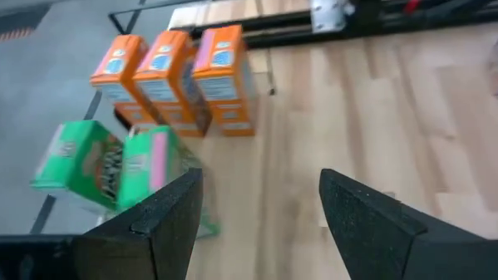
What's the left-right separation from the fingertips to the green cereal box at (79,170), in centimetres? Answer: left 15.8
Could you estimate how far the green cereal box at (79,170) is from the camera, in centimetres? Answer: 25.0
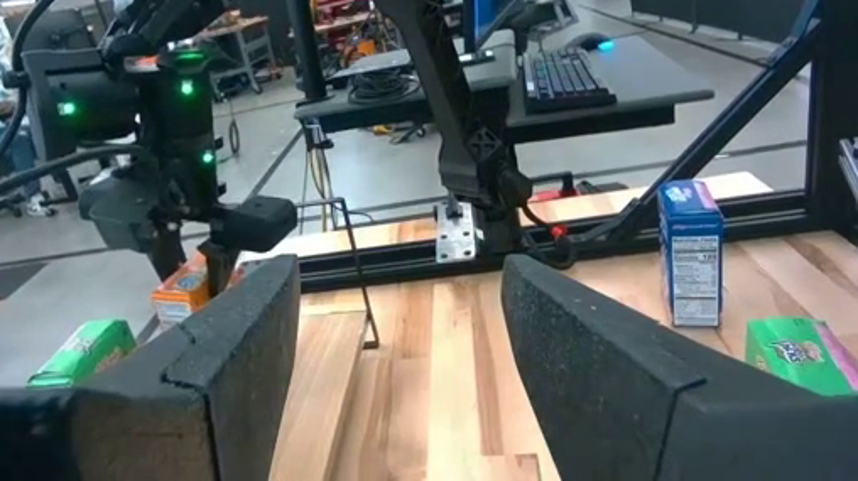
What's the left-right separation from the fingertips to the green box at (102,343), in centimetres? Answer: left 20.3
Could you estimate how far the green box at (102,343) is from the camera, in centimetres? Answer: 41.8
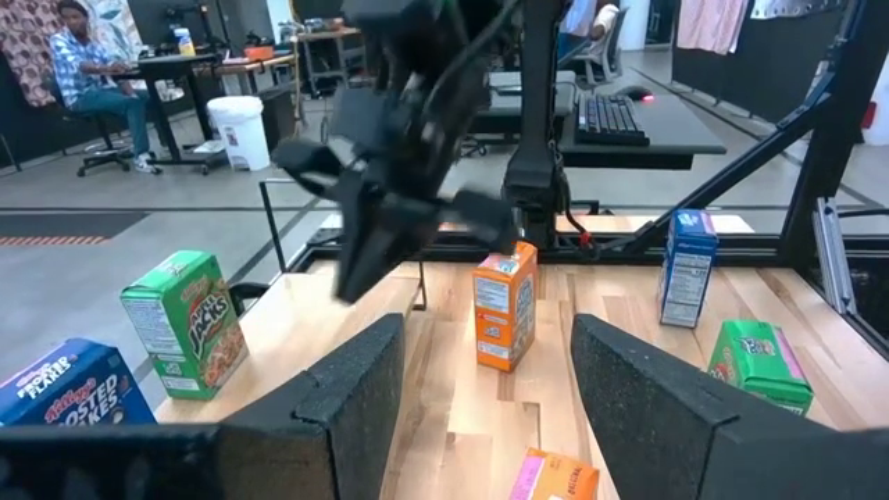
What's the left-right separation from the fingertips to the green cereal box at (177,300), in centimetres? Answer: left 24.1
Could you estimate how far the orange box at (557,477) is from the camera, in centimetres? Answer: 27.6
